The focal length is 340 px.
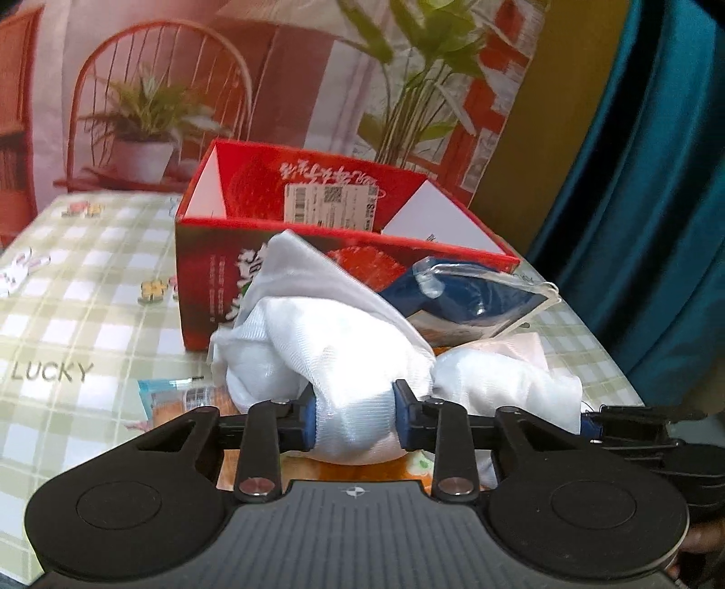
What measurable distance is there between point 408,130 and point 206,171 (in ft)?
1.473

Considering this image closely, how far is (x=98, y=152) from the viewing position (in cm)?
50.3

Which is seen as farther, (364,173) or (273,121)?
(273,121)

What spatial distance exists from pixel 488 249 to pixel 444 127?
0.407m

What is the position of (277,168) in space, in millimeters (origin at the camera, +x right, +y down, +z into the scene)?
(-102, -178, 407)

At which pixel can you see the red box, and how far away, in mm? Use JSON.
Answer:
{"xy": [317, 204], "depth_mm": 454}

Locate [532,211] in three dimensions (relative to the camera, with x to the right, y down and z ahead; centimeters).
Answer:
(47.1, -25.2, 79.1)

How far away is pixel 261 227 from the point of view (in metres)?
0.219

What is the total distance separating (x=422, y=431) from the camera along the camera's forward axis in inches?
3.83

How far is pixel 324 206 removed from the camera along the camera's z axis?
45.7 cm

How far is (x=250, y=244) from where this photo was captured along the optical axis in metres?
0.225

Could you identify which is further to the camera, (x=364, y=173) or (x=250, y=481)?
(x=364, y=173)

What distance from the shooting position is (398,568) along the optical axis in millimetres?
40

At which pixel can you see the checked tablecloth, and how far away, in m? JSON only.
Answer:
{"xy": [68, 317], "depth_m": 0.251}

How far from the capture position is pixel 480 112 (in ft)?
1.943

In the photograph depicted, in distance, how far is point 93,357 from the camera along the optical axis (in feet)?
0.766

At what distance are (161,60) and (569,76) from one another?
2.912ft

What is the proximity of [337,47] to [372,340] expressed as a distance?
585 mm
